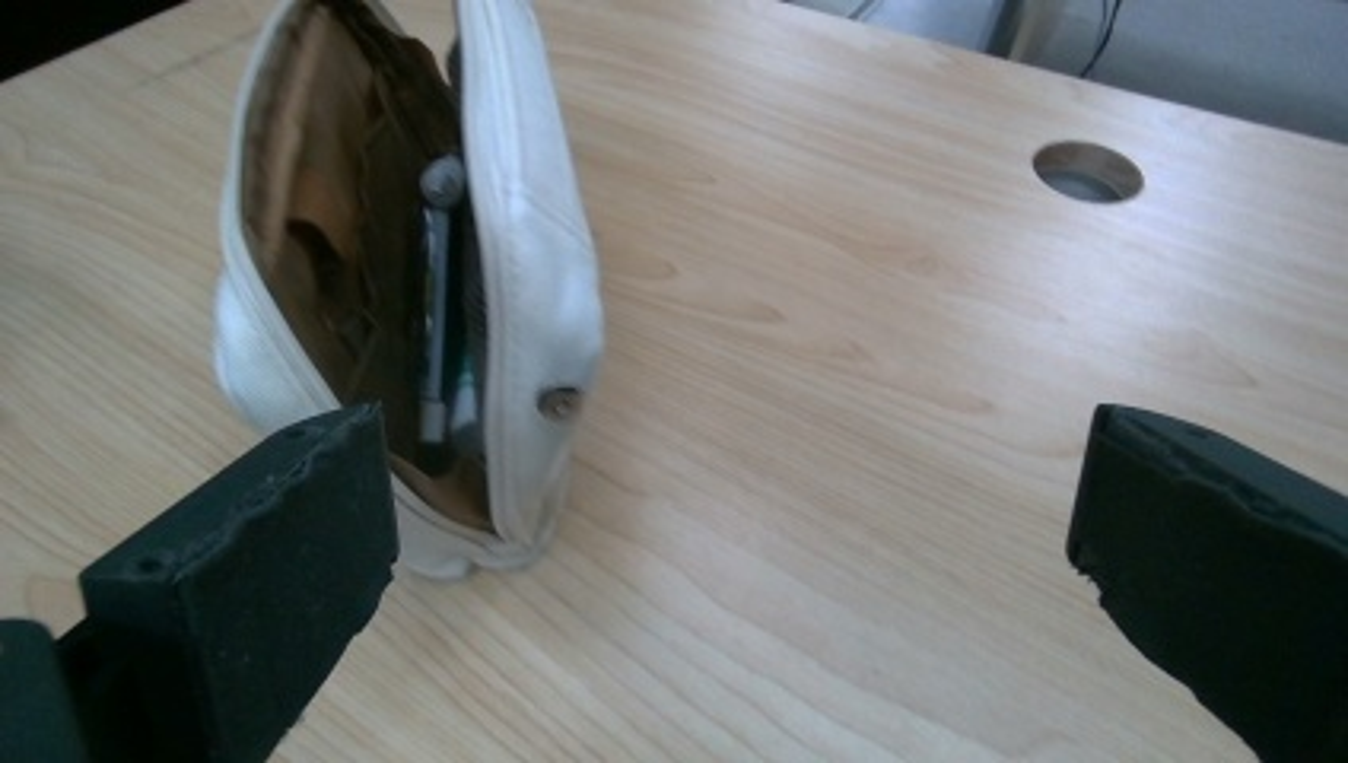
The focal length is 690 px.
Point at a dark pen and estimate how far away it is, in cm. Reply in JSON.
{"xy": [437, 300], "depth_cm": 22.4}
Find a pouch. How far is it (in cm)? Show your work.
Location: (526, 287)
Endpoints: (217, 289), (596, 289)
Span in pixels = 596 - 217 = 379 px
Physical span ~ 8.1 cm
Depth = focal length * physical span / span in pixels = 690 * 8.1 / 379 = 14.7 cm
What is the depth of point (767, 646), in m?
0.199
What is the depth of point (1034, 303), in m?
0.279
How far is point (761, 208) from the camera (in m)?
0.318
